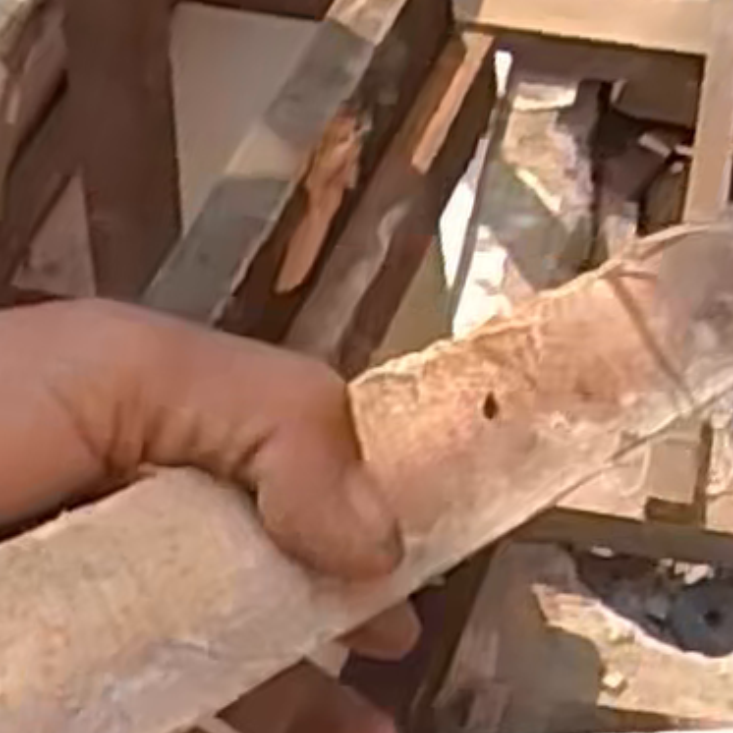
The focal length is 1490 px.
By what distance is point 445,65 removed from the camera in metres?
0.960

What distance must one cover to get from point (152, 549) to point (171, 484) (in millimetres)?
12

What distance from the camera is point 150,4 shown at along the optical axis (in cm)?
127.0

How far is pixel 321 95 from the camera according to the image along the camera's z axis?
86.0cm

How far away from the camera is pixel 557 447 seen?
11.46 inches

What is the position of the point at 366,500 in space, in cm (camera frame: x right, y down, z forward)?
(0.0, 2.1, 23.5)

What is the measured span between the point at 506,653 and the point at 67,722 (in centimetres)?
114.4

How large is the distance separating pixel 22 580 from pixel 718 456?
3.841ft

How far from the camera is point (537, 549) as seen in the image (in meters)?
1.402

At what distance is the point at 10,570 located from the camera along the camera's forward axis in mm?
209

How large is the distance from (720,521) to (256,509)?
113.8 cm

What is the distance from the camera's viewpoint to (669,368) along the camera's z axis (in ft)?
1.061

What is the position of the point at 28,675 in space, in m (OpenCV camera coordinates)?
(-0.047, 0.043, 0.205)

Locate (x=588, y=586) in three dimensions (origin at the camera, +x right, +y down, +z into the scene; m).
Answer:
(0.213, 0.212, 1.425)

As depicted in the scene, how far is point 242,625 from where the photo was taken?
0.230 m

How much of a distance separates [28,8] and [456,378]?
3.014 ft

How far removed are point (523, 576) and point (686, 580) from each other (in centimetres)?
16.6

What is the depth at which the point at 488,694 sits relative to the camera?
121.0 centimetres
